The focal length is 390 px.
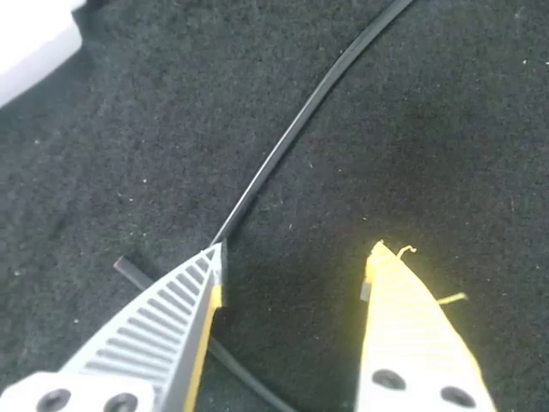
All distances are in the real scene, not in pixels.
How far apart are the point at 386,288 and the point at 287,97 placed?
7.6 cm

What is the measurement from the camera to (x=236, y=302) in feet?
0.441

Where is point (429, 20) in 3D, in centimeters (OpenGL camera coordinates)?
(6.6, 7.2, -15.6)

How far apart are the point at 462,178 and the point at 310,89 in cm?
7.0

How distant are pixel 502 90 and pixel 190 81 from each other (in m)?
0.126

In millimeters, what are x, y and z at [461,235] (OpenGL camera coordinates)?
(77, -13, -153)

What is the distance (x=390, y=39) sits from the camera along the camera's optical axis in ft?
0.499

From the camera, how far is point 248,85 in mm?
139

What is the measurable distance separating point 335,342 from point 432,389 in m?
0.069

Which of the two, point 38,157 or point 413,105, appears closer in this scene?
point 38,157

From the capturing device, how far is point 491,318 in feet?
0.504

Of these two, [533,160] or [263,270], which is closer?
[263,270]

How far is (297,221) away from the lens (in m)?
0.140

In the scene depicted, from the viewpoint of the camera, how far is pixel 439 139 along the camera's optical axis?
0.154 m

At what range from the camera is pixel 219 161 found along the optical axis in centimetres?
13.6

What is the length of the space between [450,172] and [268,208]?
75mm

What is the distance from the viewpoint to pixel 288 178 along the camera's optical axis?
141 mm

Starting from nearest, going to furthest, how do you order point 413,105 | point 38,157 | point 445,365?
1. point 445,365
2. point 38,157
3. point 413,105

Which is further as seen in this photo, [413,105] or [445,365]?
[413,105]

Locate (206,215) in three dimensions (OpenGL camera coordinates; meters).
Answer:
(-0.020, -0.005, -0.134)

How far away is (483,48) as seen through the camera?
0.161 meters

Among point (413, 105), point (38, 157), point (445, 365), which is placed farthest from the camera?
point (413, 105)

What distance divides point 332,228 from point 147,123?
0.245 ft
